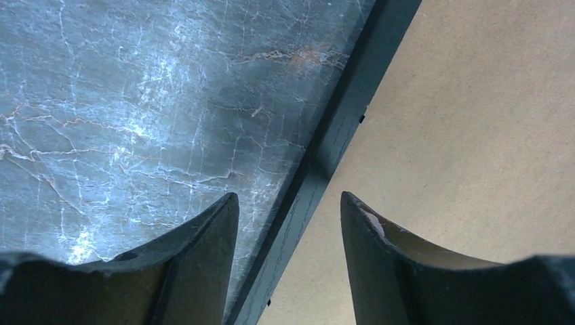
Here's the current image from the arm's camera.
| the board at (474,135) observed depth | 176mm |
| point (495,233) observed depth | 209mm |
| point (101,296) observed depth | 47mm |
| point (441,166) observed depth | 181mm |
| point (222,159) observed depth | 159mm |
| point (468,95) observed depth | 165mm |
